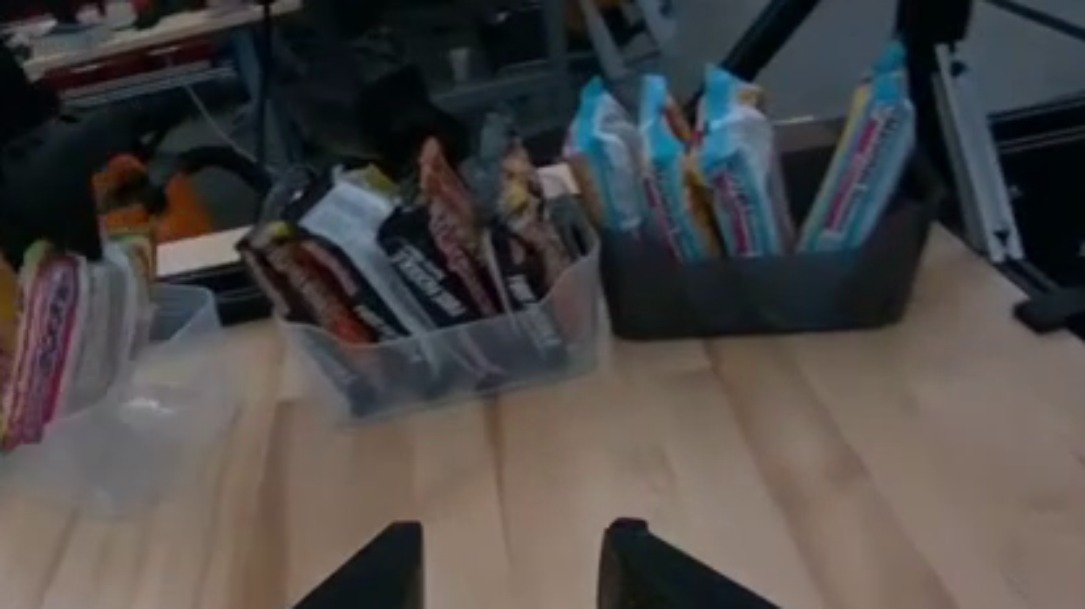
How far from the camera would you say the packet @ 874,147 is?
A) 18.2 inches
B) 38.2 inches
A) 18.2 inches

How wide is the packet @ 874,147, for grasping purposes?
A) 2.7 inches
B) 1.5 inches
B) 1.5 inches

